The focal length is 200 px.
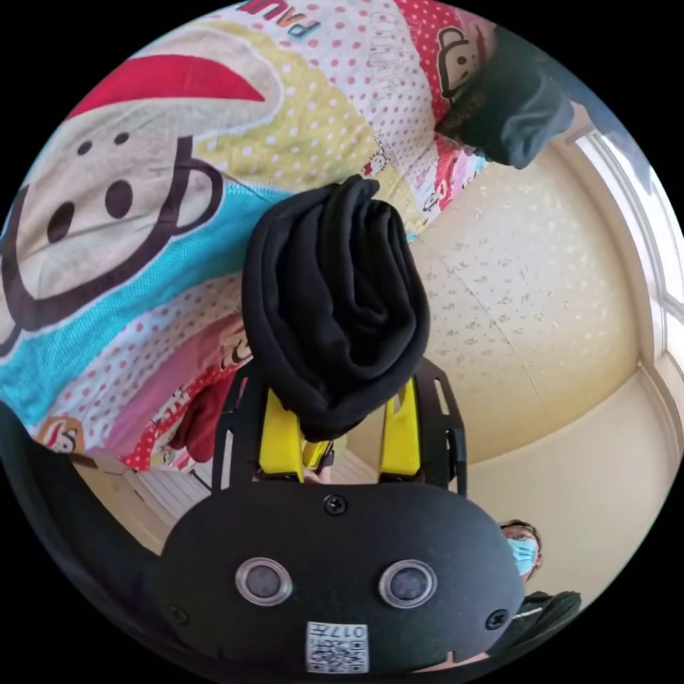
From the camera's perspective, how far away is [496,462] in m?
1.594

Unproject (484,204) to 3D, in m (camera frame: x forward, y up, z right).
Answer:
(0.808, 0.839, 0.806)

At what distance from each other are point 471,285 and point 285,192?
130.4cm

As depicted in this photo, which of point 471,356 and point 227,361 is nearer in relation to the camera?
point 227,361

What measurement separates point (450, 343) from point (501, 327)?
390mm

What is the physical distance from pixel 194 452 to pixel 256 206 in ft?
1.547

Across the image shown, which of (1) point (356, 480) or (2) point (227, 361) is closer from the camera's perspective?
(2) point (227, 361)

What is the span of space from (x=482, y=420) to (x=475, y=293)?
1.160 meters

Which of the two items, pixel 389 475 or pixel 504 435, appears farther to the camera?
pixel 504 435

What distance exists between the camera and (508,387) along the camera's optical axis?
126.7cm

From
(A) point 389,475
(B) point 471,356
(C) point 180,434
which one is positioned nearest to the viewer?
(A) point 389,475

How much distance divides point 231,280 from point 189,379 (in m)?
0.169

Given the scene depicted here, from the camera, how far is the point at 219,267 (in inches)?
5.80

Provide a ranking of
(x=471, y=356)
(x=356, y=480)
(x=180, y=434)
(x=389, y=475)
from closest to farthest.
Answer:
(x=389, y=475), (x=180, y=434), (x=471, y=356), (x=356, y=480)

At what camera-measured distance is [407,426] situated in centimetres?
7.4

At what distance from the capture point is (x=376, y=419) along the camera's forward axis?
6.678 ft

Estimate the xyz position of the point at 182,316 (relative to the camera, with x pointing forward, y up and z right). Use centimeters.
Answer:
(15.0, 3.1, -15.0)

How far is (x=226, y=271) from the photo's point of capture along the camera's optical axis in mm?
161

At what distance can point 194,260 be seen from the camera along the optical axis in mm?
113

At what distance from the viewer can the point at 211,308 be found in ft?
0.621

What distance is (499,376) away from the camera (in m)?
1.270

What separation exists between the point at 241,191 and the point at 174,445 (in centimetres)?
47.0

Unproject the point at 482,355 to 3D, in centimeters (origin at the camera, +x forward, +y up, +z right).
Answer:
(126.9, -4.5, 100.2)
